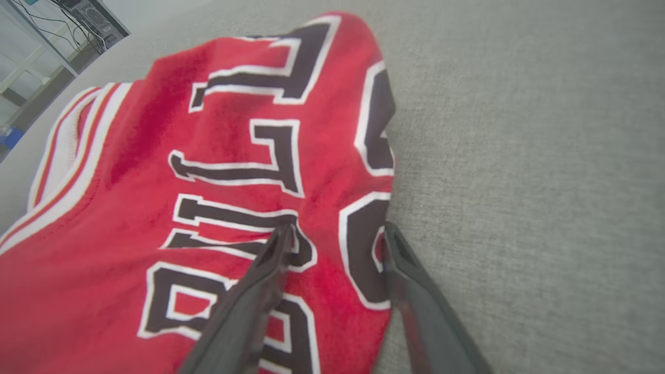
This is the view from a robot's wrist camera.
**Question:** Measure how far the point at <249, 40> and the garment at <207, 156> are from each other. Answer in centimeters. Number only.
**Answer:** 4.5

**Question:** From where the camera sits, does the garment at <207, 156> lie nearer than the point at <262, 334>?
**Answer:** No.

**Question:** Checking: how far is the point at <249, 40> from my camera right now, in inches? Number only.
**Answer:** 3.6

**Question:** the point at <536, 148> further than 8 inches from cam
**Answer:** No.

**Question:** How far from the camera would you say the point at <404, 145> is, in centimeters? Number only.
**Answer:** 10.9

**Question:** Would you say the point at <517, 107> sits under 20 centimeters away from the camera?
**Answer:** Yes.

